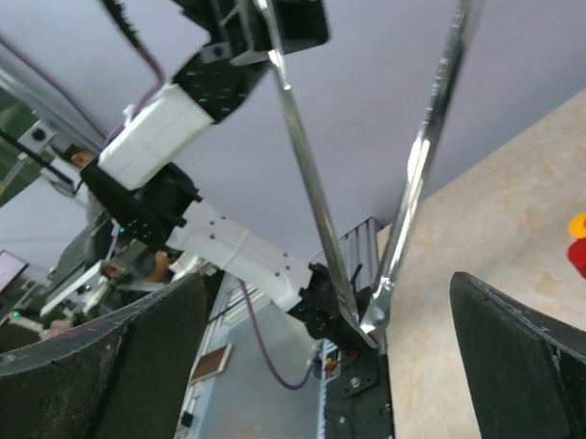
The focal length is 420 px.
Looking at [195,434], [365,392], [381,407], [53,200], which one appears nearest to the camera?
[381,407]

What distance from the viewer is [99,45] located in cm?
75.6

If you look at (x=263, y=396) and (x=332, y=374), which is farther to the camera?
(x=263, y=396)

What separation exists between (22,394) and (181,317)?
0.062 meters

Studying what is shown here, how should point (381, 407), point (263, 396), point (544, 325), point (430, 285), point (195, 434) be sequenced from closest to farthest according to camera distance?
point (544, 325), point (381, 407), point (430, 285), point (263, 396), point (195, 434)

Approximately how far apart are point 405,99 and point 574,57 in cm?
29.5

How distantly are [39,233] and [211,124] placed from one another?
343.7cm

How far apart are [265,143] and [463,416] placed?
590 mm

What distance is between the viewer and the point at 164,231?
544mm

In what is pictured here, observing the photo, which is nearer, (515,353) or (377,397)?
(515,353)

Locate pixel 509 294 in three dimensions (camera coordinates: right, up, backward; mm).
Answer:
(275, -96, -501)

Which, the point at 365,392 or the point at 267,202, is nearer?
the point at 365,392

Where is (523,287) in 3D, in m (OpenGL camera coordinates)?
(0.288, -0.085, -0.491)

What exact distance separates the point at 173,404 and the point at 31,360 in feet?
0.174

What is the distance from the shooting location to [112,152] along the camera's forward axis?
19.32 inches

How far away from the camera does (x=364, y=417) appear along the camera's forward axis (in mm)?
552

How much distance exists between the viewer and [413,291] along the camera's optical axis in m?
0.644

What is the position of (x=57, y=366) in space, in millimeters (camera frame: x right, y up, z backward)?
(-39, -25, -74)

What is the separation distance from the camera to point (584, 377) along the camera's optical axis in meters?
0.064

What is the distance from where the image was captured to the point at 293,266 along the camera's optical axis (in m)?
0.598

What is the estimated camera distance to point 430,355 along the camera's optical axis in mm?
539

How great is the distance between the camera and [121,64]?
0.770m

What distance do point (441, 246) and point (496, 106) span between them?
29.2cm
